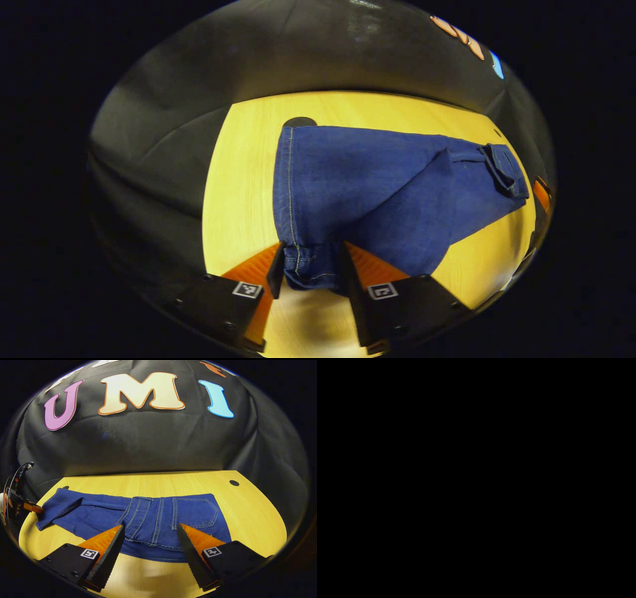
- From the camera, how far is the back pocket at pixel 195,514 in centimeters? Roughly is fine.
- Depth: 25 cm.
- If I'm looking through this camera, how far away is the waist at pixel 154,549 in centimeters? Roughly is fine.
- About 17 cm.
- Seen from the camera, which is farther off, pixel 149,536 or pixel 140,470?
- Looks like pixel 140,470.
